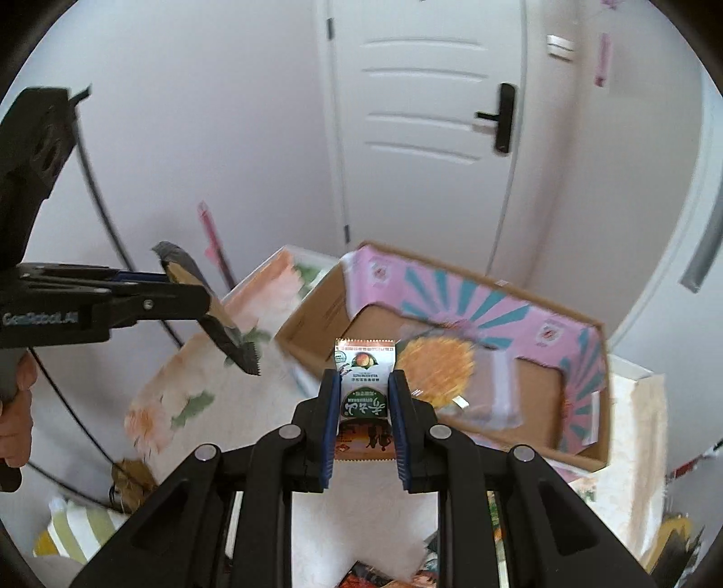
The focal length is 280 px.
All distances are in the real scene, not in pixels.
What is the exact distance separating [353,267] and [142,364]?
0.771 metres

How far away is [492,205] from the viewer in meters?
0.961

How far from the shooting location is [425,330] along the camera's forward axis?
0.351 metres

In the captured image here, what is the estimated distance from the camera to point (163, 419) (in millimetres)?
273

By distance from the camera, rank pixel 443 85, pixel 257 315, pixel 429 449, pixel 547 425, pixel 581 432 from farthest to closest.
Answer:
pixel 443 85
pixel 257 315
pixel 547 425
pixel 581 432
pixel 429 449

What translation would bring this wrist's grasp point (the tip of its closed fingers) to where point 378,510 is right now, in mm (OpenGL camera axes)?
(14, -154, -83)

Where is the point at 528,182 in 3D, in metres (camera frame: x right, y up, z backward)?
(0.619, 0.469, -0.818)

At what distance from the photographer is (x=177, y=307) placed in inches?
3.88

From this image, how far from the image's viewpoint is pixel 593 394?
190mm

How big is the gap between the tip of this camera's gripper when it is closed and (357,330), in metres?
0.228

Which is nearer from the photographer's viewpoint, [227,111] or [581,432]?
[581,432]

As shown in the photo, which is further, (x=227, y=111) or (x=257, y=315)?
(x=227, y=111)

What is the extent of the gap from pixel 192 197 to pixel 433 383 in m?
0.814

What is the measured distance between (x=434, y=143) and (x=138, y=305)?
110.5 cm

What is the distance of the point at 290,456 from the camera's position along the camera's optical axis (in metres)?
0.065

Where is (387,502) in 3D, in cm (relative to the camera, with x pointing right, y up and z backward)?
(2.4, -18.4, -21.7)

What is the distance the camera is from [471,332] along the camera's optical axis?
0.326m

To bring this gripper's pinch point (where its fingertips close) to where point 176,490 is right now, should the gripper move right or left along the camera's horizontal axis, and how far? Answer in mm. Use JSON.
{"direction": "left", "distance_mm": 48}

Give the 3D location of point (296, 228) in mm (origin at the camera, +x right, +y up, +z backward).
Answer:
(-289, 351, -1158)

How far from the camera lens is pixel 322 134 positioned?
1.040 metres

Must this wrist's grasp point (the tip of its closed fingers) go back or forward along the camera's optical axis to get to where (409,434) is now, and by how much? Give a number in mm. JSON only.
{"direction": "back", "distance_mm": 54}

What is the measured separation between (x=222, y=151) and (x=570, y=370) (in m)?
0.994

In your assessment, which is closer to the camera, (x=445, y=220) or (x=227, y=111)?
(x=227, y=111)

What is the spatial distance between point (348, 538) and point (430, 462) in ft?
0.701

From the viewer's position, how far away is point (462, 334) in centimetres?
32.8

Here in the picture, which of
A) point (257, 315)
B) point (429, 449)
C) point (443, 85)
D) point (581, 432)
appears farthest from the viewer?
point (443, 85)

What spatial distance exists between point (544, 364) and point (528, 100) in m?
0.893
